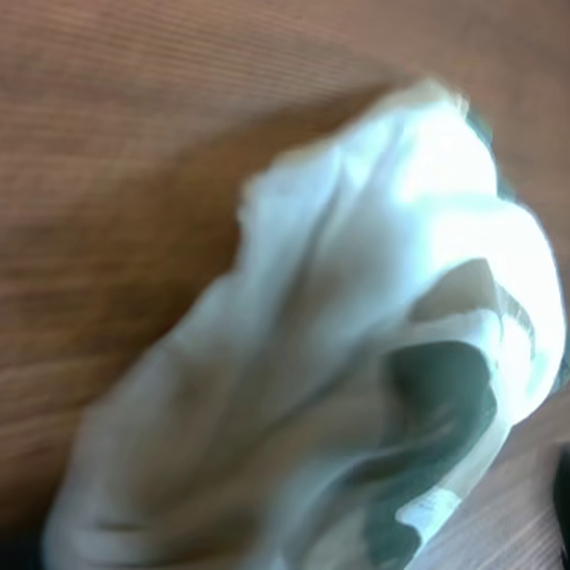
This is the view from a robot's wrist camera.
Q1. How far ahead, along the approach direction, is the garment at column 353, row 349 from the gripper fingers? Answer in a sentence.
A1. It's 3.3 centimeters.

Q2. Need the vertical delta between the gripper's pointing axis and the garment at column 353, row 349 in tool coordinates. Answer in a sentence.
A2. It's 0.5 centimeters up.

